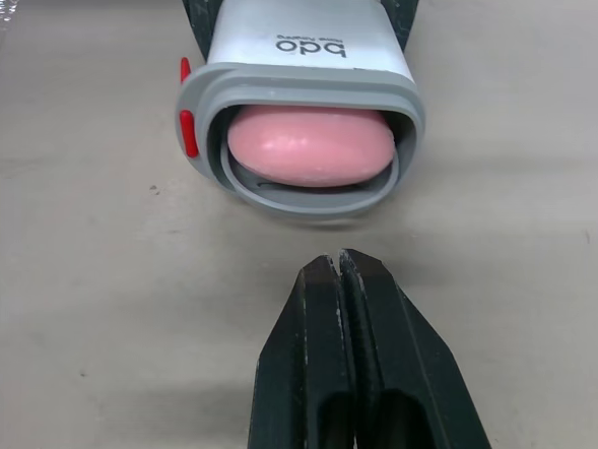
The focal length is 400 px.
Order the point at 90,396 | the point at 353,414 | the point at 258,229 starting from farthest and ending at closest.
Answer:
the point at 258,229
the point at 90,396
the point at 353,414

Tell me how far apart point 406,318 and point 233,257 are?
0.252ft

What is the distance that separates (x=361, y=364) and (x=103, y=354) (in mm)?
87

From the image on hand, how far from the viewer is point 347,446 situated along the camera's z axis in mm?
60

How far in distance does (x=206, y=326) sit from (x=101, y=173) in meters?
0.072

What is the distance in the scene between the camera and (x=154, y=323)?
0.397 ft

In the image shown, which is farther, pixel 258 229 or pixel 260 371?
pixel 258 229

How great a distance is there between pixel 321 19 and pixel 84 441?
0.465ft

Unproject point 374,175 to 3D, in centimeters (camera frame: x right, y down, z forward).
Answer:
(2.2, -1.5, 11.9)

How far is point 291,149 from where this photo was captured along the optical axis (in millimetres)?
112

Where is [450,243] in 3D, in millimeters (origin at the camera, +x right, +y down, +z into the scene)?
(52, 7, 137)

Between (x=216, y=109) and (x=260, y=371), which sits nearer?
(x=260, y=371)

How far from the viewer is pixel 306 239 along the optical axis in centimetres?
13.5

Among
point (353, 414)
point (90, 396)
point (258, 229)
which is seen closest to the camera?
point (353, 414)

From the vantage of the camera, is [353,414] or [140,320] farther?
[140,320]

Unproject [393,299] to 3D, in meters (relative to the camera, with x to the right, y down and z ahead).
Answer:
(0.017, 0.013, 0.070)

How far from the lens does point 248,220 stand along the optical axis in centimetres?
13.9

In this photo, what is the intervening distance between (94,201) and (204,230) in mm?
41

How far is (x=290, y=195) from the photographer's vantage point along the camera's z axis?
123 millimetres

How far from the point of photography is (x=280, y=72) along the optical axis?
111mm

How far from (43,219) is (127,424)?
0.245 feet

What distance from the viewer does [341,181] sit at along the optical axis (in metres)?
0.117

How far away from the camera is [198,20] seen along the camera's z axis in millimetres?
145
